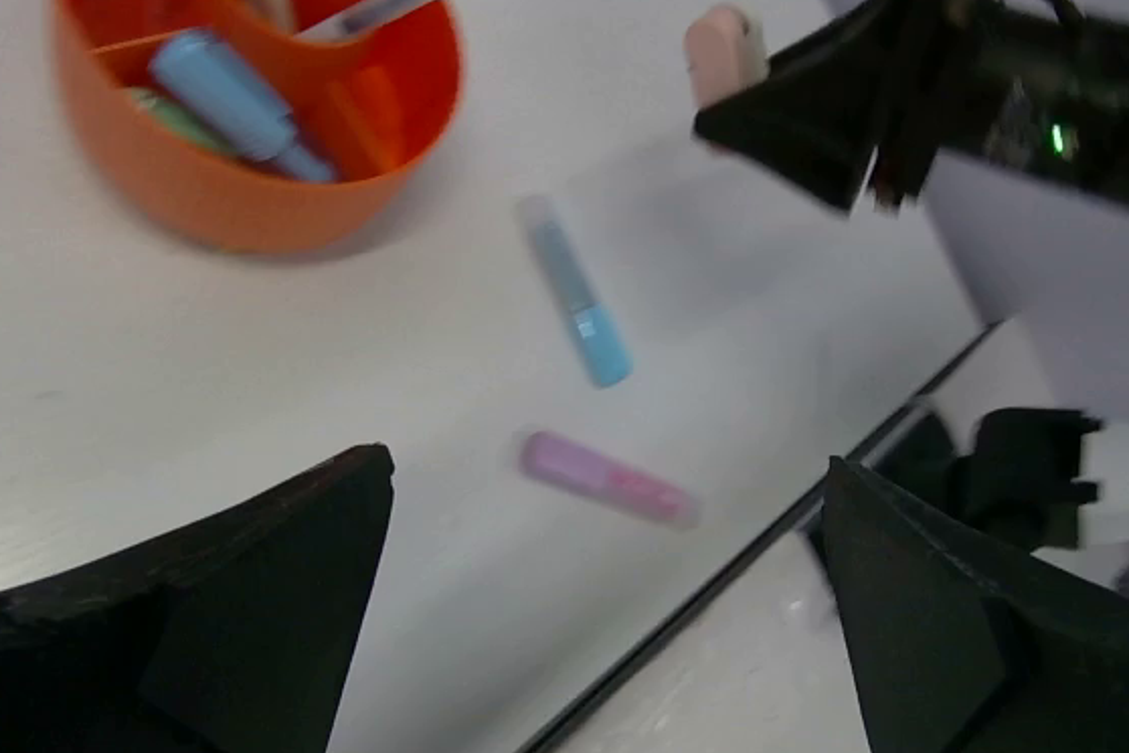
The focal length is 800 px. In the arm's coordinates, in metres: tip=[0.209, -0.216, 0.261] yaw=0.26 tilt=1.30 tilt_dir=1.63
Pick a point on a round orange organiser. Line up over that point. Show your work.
Round orange organiser: pixel (375, 96)
Where the gripper would land: (281, 579)
Offset right in the picture ≈ 0.002 m
Offset up in the picture ≈ 0.233 m
Picture right, in the arm's axes = (cos(yaw), sin(yaw)) = (cos(0.26), sin(0.26)) = (0.966, 0.257)
Picture up, in the arm's axes = (-sin(yaw), cos(yaw)) = (-0.257, 0.966)
Move = offset right * picture right + offset up * picture up = 0.002 * (0.966, 0.257) + 0.233 * (-0.257, 0.966) = (-0.058, 0.226) m
Goal = tip + move = (0.209, -0.216) + (-0.058, 0.226) = (0.151, 0.010) m
Distance to move = sqrt((-0.058)^2 + 0.226^2) = 0.233 m
Lined up already (within 0.02 m)? 0.233 >= 0.02, so no
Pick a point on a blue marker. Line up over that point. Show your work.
Blue marker: pixel (595, 332)
Where the gripper would land: (281, 579)
Offset right in the picture ≈ 0.145 m
Offset up in the picture ≈ 0.146 m
Picture right, in the arm's axes = (cos(yaw), sin(yaw)) = (cos(0.26), sin(0.26)) = (0.966, 0.257)
Picture up, in the arm's axes = (-sin(yaw), cos(yaw)) = (-0.257, 0.966)
Move = offset right * picture right + offset up * picture up = 0.145 * (0.966, 0.257) + 0.146 * (-0.257, 0.966) = (0.103, 0.178) m
Goal = tip + move = (0.209, -0.216) + (0.103, 0.178) = (0.312, -0.038) m
Distance to move = sqrt(0.103^2 + 0.178^2) = 0.206 m
Lined up already (within 0.02 m)? 0.206 >= 0.02, so no
